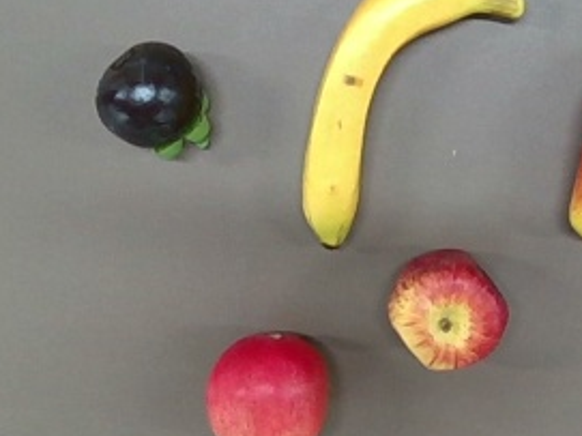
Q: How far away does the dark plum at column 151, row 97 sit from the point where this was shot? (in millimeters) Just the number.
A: 484
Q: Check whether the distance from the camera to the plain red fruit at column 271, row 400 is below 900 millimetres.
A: Yep
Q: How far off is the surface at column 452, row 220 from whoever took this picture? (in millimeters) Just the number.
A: 521
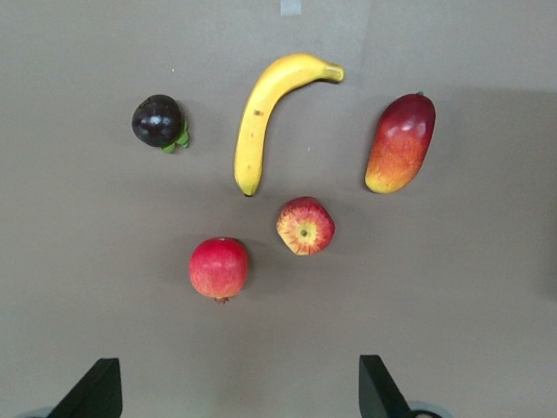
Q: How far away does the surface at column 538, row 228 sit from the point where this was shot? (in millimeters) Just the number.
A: 528
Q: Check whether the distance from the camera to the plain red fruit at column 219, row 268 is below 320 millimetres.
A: Nope
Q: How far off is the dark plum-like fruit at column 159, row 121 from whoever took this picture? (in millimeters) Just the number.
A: 462
